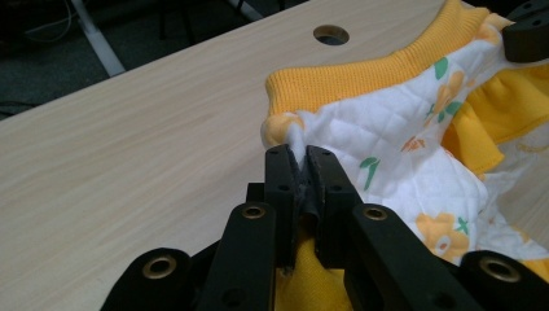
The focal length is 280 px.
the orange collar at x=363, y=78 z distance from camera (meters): 0.105
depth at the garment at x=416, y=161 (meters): 0.121
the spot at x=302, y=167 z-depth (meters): 0.098
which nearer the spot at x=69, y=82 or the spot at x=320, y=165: spot at x=320, y=165
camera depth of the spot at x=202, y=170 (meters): 0.255
